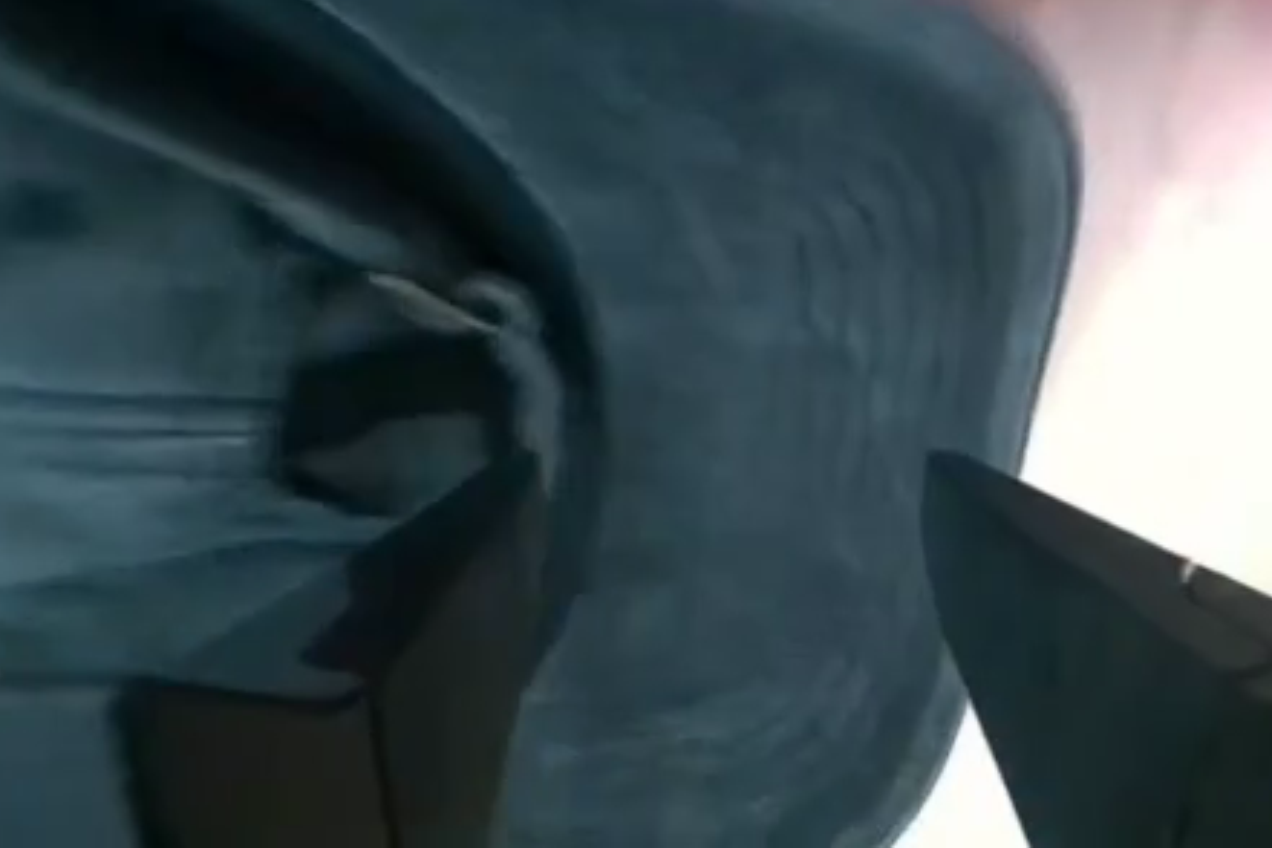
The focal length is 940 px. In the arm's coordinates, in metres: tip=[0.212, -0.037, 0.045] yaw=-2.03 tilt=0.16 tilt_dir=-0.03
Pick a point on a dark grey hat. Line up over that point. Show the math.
Dark grey hat: at (771, 125)
Where the gripper would land: (734, 382)
Gap right in the picture ≈ 0.005 m
Gap up in the picture ≈ 0.045 m
Picture right, in the arm's axes = (cos(yaw), sin(yaw)) = (cos(-2.03), sin(-2.03)) = (-0.443, -0.896)
Picture up, in the arm's axes = (-sin(yaw), cos(yaw)) = (0.896, -0.443)
Move = gap right × picture right + gap up × picture up = 0.005 × (-0.443, -0.896) + 0.045 × (0.896, -0.443) = (0.038, -0.024) m
New position = tip + move = (0.212, -0.037) + (0.038, -0.024) = (0.250, -0.061) m
Length of the move = √(0.038² + (-0.024)²) = 0.045 m
Lined up before the move (within 0.02 m)? 0.045 ≥ 0.02, so no
